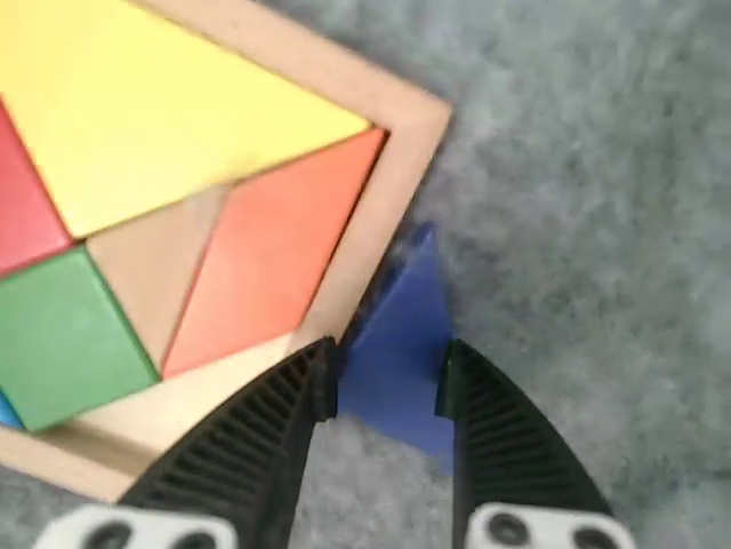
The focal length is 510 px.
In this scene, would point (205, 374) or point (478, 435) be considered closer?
point (478, 435)

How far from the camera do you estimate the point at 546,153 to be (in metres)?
0.116

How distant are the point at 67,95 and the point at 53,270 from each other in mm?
37

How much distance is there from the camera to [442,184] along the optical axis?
0.117 meters

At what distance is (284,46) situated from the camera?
10.3 centimetres

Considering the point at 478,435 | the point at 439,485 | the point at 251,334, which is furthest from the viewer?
the point at 439,485

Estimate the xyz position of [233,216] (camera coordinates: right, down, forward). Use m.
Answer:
(-0.031, -0.013, 0.111)

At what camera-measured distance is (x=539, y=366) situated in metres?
0.131

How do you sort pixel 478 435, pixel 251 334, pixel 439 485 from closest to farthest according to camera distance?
pixel 478 435 → pixel 251 334 → pixel 439 485

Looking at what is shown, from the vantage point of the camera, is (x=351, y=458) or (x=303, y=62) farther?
(x=351, y=458)

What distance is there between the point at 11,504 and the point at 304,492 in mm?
81

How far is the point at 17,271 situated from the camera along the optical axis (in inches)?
4.46

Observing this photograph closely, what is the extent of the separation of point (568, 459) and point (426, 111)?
0.233 ft

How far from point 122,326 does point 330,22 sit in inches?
3.19

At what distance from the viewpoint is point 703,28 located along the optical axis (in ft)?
0.358

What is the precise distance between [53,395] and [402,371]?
83 mm

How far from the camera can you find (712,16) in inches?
4.28

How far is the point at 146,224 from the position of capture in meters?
0.112

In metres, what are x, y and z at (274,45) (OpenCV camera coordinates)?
(-0.020, -0.046, 0.103)

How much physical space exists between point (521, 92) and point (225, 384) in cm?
9.8

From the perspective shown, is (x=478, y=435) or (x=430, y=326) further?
(x=430, y=326)

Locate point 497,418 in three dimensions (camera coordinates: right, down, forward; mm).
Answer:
(23, 27, 99)

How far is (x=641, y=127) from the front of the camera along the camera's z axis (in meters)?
0.114
